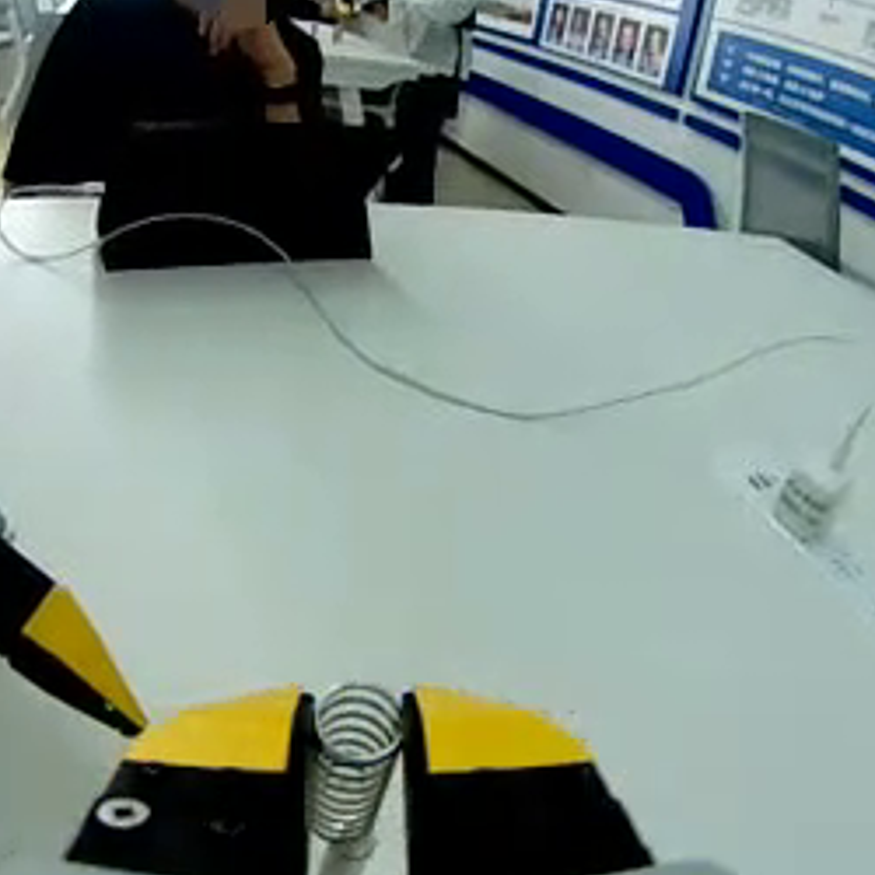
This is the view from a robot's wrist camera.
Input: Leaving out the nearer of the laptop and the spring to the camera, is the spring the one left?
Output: No
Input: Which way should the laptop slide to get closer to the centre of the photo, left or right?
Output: Right
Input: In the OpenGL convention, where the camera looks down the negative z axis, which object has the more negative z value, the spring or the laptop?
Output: The laptop
